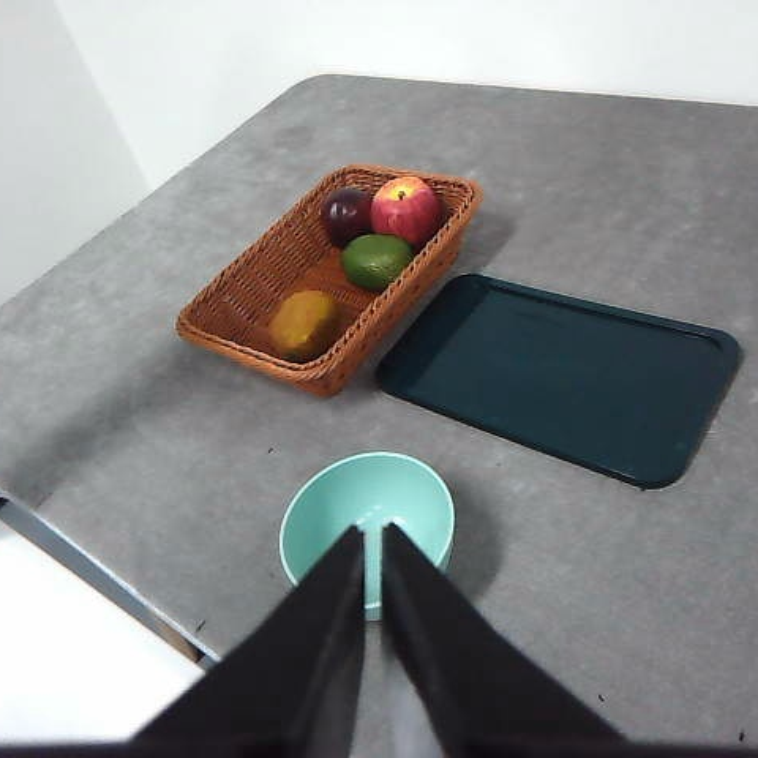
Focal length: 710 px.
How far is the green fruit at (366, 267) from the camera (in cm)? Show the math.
Physical size ~ 6.0 cm
Opposite edges: (352, 284), (394, 236)
Size in the image = sqrt((394 - 352)**2 + (284 - 236)**2) = 64 px
Depth = focal length * physical size / size in the image = 710 * 6.0 / 64 = 66.6 cm
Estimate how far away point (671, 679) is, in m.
0.414
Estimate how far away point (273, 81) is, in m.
1.228
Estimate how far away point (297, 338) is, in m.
0.633
